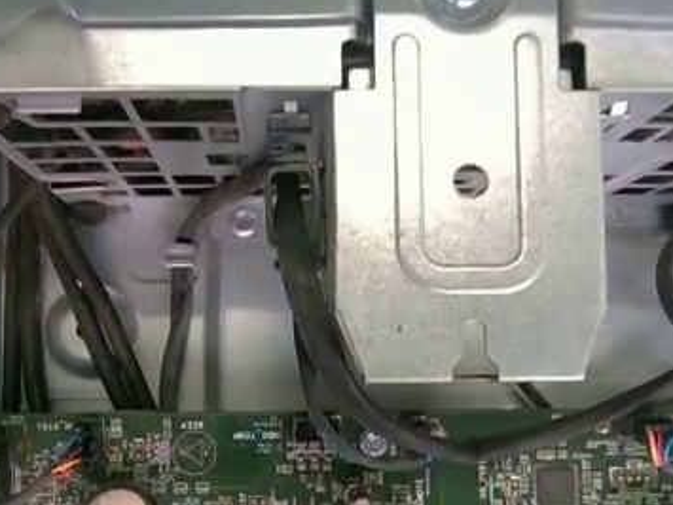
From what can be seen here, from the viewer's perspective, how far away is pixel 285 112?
0.151m

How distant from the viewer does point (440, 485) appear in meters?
0.209

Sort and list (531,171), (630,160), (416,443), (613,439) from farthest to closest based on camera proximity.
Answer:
(613,439) > (630,160) > (416,443) > (531,171)

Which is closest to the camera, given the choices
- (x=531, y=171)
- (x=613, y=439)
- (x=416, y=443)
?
(x=531, y=171)

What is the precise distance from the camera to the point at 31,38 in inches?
5.41

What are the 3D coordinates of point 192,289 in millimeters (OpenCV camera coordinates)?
(-44, 11, 227)

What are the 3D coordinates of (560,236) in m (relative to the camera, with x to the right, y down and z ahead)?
(0.040, -0.003, 0.137)

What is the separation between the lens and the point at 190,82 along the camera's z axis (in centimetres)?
14.0

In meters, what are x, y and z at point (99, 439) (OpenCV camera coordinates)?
(-0.067, 0.052, 0.204)

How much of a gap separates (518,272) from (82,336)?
5.36 inches

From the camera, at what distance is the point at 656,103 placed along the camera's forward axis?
154mm

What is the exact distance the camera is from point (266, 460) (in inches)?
8.14

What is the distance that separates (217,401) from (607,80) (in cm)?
13.8

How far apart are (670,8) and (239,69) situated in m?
0.080

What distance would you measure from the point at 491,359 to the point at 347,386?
3.0 centimetres

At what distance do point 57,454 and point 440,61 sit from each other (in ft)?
0.480

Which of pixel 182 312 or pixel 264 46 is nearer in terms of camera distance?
pixel 264 46

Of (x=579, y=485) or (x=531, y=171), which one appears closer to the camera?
(x=531, y=171)

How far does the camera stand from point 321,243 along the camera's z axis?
0.149m

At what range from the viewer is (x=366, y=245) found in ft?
0.441

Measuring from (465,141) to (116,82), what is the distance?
0.064 meters

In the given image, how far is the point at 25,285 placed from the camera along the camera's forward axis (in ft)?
0.729
